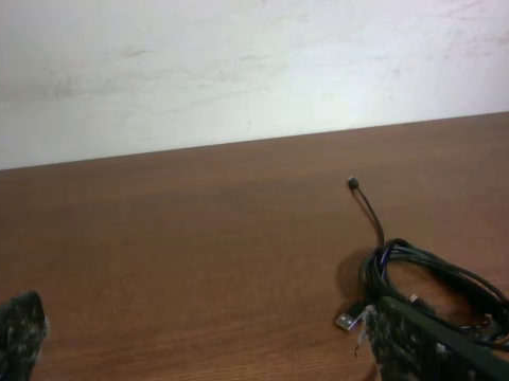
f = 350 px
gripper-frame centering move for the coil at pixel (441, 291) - Right: 203 mm, then down: 142 mm.
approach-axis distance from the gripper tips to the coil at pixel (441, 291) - 163 mm.
